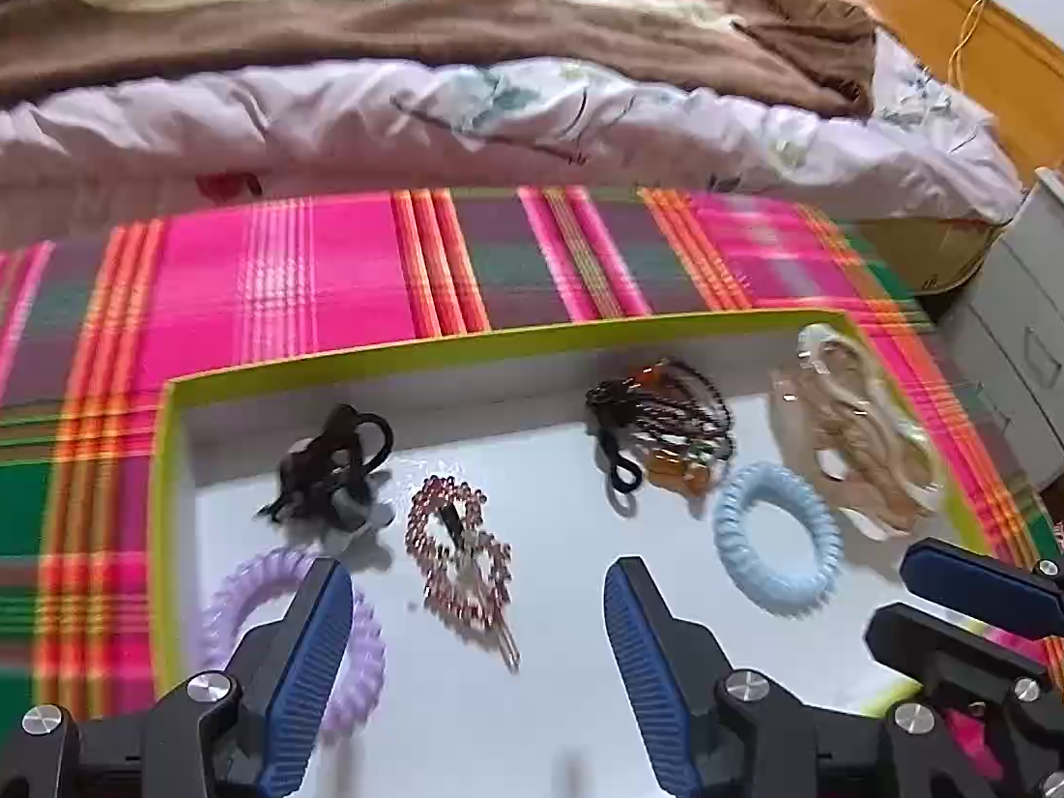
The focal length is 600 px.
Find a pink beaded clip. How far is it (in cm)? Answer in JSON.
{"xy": [461, 562], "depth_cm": 17.6}
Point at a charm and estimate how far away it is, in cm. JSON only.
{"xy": [335, 465], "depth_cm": 17.1}
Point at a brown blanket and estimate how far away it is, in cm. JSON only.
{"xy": [393, 11], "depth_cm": 58.9}
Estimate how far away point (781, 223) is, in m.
0.337
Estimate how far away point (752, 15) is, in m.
0.996
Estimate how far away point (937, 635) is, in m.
0.105
